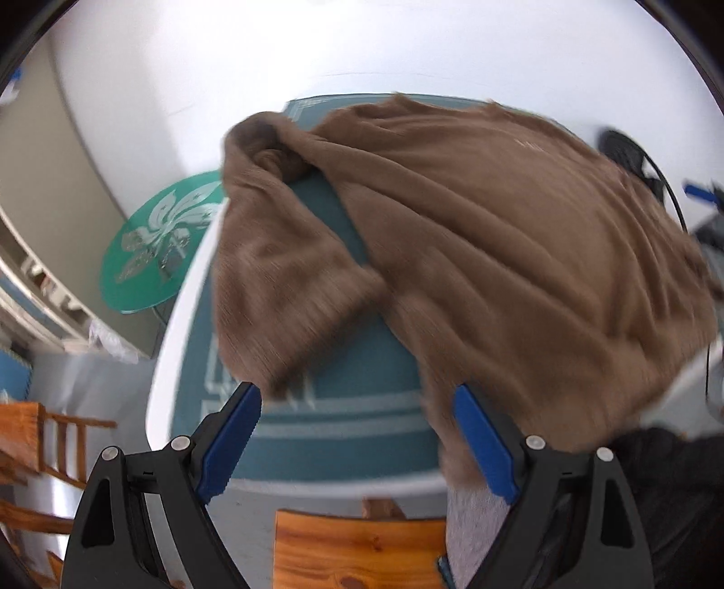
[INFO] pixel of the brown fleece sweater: (x=511, y=244)
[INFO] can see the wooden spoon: No.
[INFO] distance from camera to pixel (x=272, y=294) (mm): 163
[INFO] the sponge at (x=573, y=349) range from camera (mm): Not in this picture.
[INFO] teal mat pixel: (x=343, y=434)
